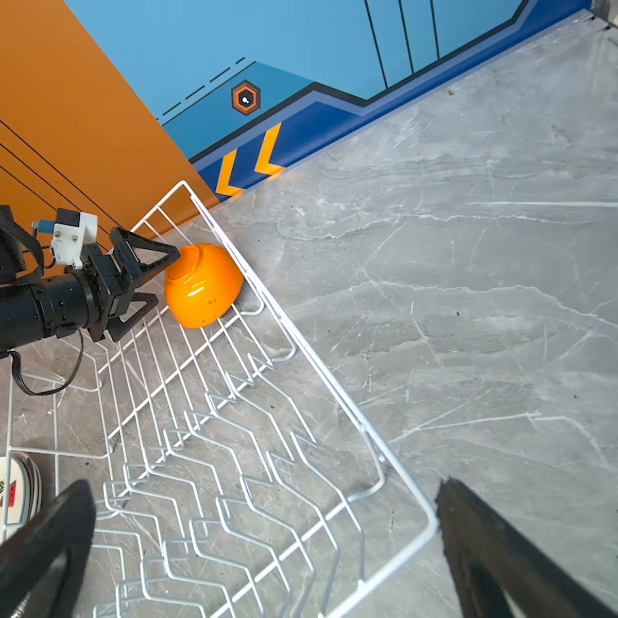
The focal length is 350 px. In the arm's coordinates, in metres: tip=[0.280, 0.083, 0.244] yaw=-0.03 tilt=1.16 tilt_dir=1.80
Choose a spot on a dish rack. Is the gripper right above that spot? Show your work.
Dish rack: pixel (264, 509)
Going straight down, the gripper lands at: (417, 537)
Error right in the picture ≈ -0.132 m
Error up in the picture ≈ 0.025 m
Picture right, in the arm's axes = (cos(yaw), sin(yaw)) = (cos(-0.03), sin(-0.03)) = (1.000, -0.030)
Picture up, in the arm's axes = (-sin(yaw), cos(yaw)) = (0.030, 1.000)
Move = error right × picture right + error up × picture up = -0.132 × (1.000, -0.030) + 0.025 × (0.030, 1.000) = (-0.131, 0.029) m
Target = tip + move = (0.280, 0.083) + (-0.131, 0.029) = (0.149, 0.112) m
Length of the move = √((-0.131)² + 0.029²) = 0.134 m
Lined up (within 0.02 m)? 0.134 ≥ 0.02, so no
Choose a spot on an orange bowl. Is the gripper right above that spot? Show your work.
Orange bowl: pixel (202, 286)
Going straight down, the gripper lands at: (417, 537)
Error right in the picture ≈ -0.178 m
Error up in the picture ≈ 0.246 m
Picture right, in the arm's axes = (cos(yaw), sin(yaw)) = (cos(-0.03), sin(-0.03)) = (1.000, -0.030)
Picture up, in the arm's axes = (-sin(yaw), cos(yaw)) = (0.030, 1.000)
Move = error right × picture right + error up × picture up = -0.178 × (1.000, -0.030) + 0.246 × (0.030, 1.000) = (-0.171, 0.251) m
Target = tip + move = (0.280, 0.083) + (-0.171, 0.251) = (0.109, 0.334) m
Length of the move = √((-0.171)² + 0.251²) = 0.304 m
Lined up (within 0.02 m)? 0.304 ≥ 0.02, so no
